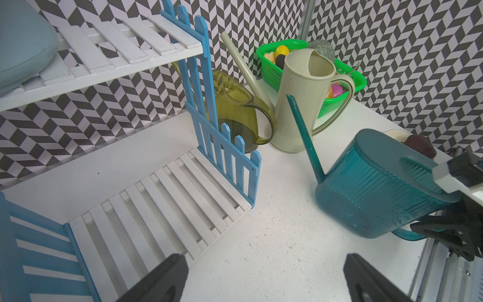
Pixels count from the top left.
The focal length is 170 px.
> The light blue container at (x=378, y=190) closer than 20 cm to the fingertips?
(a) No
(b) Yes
a
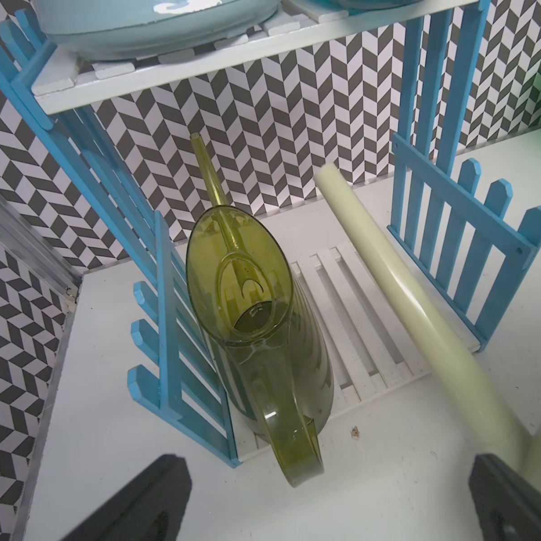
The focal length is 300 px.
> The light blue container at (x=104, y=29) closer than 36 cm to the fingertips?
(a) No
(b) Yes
b
